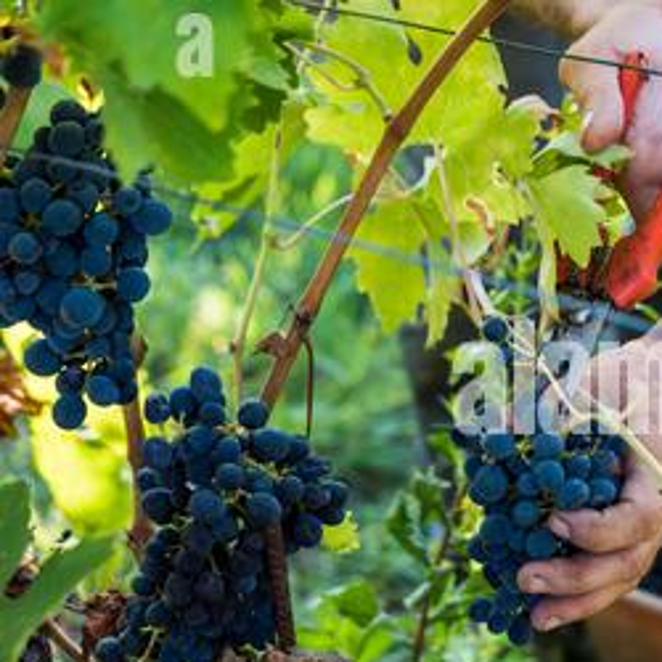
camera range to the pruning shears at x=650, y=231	1.38 m.
